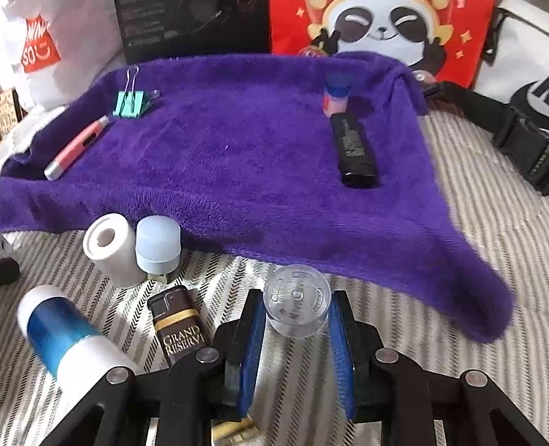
Is the camera closer to the spot at pixel [103, 8] than to the spot at pixel [535, 117]?
[A] Yes [B] No
[B] No
Give me the direct distance from the spot at pixel [507, 194] to the spot at pixel [284, 291].
[A] 191mm [B] 344mm
[A] 191mm
Tell me how far into the scene the spot at pixel [507, 194] sits, measured from the camera.
[A] 84mm [B] 795mm [C] 177mm [D] 376mm
[C] 177mm
What distance separates the spot at pixel [103, 8] from the spot at pixel [437, 273]?
[A] 455mm [B] 733mm [C] 282mm [D] 1182mm
[A] 455mm
Tell me how far into the scene the spot at pixel [437, 273] sits, measured from the camera.
[A] 25mm [B] 118mm [C] 12mm [D] 54mm
[B] 118mm
